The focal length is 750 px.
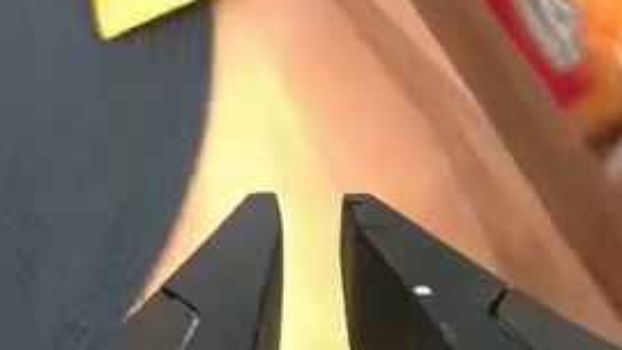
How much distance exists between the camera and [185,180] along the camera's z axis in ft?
0.912

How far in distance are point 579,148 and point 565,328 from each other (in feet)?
0.511

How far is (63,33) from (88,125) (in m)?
0.042

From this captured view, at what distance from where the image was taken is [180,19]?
11.47 inches

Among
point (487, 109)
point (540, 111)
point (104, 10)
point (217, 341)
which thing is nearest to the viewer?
point (217, 341)

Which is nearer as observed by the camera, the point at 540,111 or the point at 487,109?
the point at 540,111

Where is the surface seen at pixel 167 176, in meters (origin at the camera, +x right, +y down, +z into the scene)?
(-0.054, 0.000, 0.279)

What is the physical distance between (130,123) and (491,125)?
0.135 m

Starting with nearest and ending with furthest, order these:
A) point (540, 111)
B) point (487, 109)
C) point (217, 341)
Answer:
point (217, 341) < point (540, 111) < point (487, 109)

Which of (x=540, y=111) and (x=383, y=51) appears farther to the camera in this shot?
(x=383, y=51)

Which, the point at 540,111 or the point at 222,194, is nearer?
the point at 540,111

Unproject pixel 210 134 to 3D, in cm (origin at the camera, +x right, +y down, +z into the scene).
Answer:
(-3.8, -1.6, 28.3)

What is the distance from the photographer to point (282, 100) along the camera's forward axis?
0.282 m

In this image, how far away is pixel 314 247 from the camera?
0.886ft

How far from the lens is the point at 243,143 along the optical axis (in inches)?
11.05

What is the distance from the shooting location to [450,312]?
0.073 m

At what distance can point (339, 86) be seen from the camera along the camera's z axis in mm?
281

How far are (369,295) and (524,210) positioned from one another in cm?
18.5

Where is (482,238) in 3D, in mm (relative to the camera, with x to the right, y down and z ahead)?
(58, 21, 264)

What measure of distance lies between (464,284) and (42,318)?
0.756 ft

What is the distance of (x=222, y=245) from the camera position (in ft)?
0.282

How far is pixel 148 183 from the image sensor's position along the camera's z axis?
28.0 cm

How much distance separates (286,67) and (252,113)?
2.2cm
